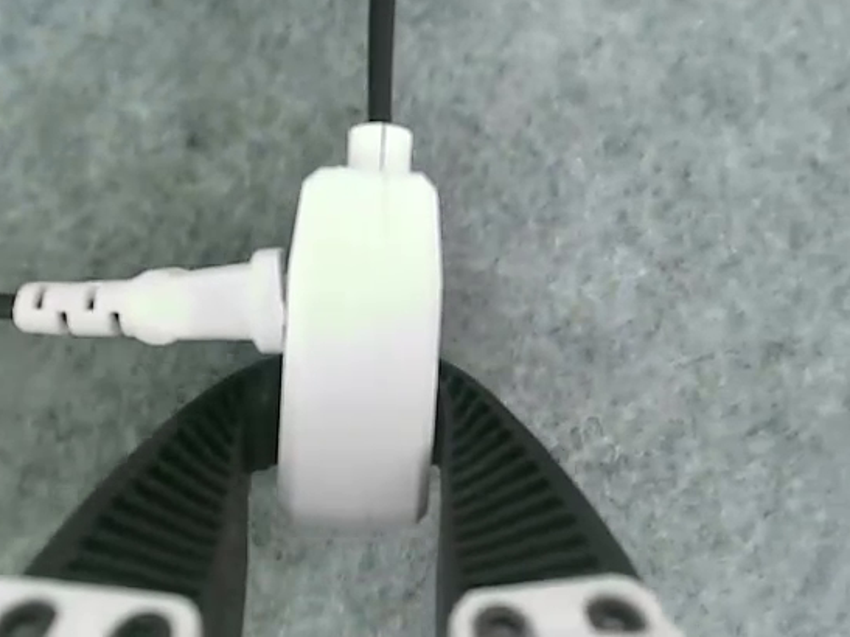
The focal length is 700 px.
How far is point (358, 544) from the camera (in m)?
0.114
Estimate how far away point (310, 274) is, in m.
0.093
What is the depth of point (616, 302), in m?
0.124
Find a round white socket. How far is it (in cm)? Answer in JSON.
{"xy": [362, 342], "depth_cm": 9.4}
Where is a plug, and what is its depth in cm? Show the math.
Pixel: (176, 302)
Opposite edges: (16, 300), (282, 300)
Size in the image = 282 - 16 = 266 px
True size ≈ 3.6 cm
Distance = focal length × true size / size in the image = 700 × 3.6 / 266 = 9.5 cm
